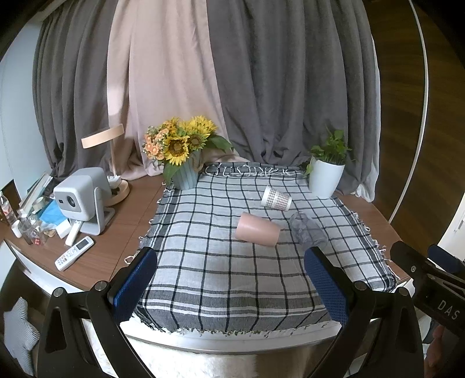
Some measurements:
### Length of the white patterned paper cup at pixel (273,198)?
9.5 cm.

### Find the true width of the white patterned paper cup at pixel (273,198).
5.7 cm.

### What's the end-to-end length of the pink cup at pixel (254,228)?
10.6 cm.

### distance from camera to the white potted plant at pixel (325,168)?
57.8 cm.

